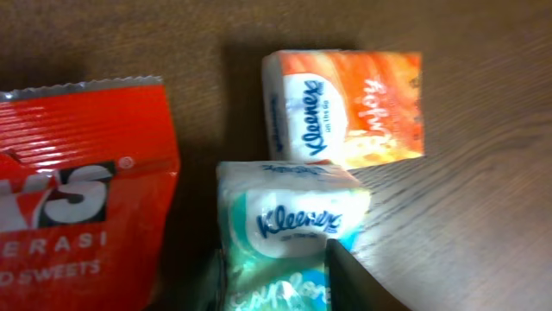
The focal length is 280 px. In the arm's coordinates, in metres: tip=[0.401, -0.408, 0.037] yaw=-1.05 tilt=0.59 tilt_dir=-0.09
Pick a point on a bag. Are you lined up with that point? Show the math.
Bag: at (89, 151)
Spot straight below the gripper: (273, 255)
Gap right in the image ≈ -0.055 m
Gap up in the image ≈ 0.034 m
Image right, in the arm's axes = (cos(yaw), sin(yaw)) = (cos(-1.05), sin(-1.05)) = (0.498, -0.867)
Image up, in the arm's axes = (-sin(yaw), cos(yaw)) = (0.867, 0.498)
Move = gap right * image right + gap up * image up = -0.055 * (0.498, -0.867) + 0.034 * (0.867, 0.498) = (0.002, 0.065) m
New position = tip + move = (0.401, -0.408) + (0.002, 0.065) = (0.403, -0.343) m
Length of the move = sqrt(0.002^2 + 0.065^2) = 0.065 m
Lined up (within 0.02 m)? 0.065 >= 0.02, so no
